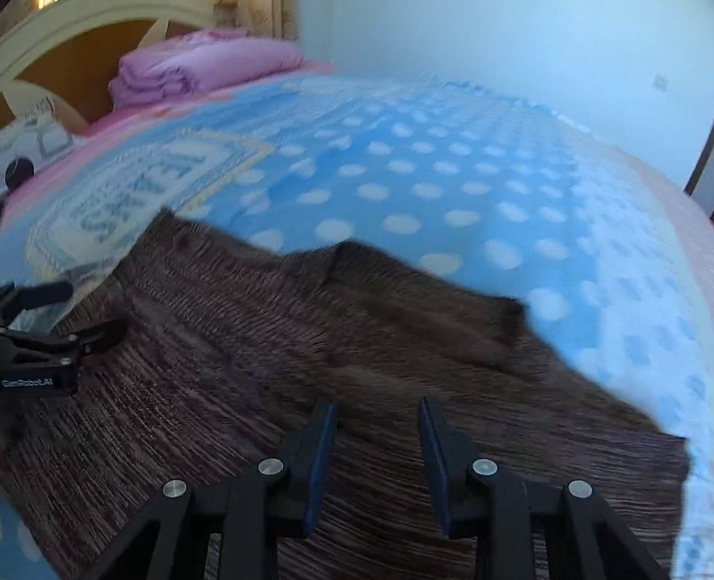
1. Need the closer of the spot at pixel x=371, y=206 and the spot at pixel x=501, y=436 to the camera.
spot at pixel x=501, y=436
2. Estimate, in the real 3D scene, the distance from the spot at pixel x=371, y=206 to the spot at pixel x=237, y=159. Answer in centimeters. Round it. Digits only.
19
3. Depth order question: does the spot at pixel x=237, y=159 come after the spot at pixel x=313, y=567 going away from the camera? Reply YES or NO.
YES
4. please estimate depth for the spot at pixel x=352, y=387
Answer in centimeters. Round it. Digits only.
16
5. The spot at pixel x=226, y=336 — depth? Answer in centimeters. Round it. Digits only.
18
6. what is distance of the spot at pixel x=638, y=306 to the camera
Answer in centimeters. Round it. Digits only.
21
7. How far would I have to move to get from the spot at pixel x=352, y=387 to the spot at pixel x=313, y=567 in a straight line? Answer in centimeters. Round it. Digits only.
9
